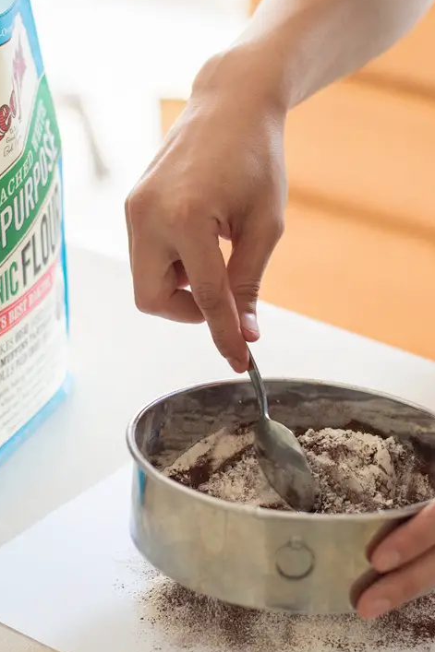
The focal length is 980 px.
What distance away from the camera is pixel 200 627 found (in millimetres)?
643

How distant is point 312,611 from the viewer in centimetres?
58

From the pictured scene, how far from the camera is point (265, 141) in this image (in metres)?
0.73

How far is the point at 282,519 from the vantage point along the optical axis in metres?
0.55

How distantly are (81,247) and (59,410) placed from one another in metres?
0.35

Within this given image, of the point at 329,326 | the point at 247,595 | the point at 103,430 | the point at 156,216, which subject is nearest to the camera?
the point at 247,595

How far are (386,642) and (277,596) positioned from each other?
0.34ft

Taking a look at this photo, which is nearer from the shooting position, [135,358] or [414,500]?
[414,500]

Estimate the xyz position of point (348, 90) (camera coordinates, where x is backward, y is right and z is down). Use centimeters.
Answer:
(-155, 21, -37)

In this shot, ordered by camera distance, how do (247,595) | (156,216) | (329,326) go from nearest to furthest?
(247,595) → (156,216) → (329,326)

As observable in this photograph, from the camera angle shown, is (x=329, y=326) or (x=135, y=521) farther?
(x=329, y=326)

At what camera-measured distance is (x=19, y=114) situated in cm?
79

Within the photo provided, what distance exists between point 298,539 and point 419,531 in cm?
7

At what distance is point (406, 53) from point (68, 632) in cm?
109

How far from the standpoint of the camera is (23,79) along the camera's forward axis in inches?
31.5

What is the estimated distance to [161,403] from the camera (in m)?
0.69

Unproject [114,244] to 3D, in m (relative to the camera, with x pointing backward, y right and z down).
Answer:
(-2.36, -0.25, -0.20)

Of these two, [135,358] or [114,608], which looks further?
[135,358]

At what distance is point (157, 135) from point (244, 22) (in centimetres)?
45

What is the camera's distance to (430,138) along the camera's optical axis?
150cm

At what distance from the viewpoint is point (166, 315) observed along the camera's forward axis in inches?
29.2

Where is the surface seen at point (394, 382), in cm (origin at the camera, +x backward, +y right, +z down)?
(-97, 17, 6)

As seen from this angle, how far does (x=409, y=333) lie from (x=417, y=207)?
227 mm
